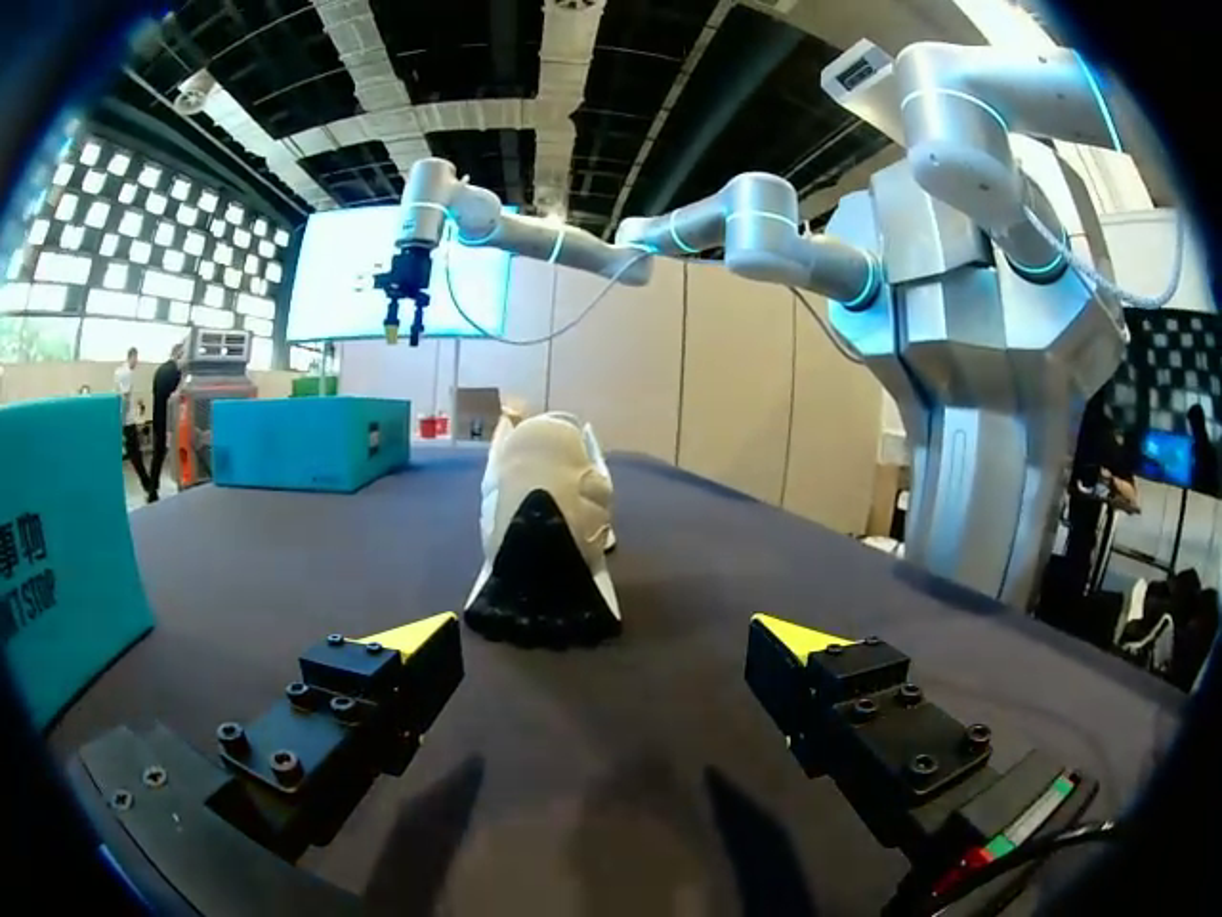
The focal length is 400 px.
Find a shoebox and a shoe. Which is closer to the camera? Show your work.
Shoebox: at (333, 444), depth ≈ 48.5 cm
Shoe: at (545, 591), depth ≈ 21.0 cm
Compare the depths: 21.0 < 48.5
Closer: shoe
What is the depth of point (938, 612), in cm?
22.2
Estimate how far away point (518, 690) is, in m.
0.165
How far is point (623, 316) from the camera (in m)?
2.323
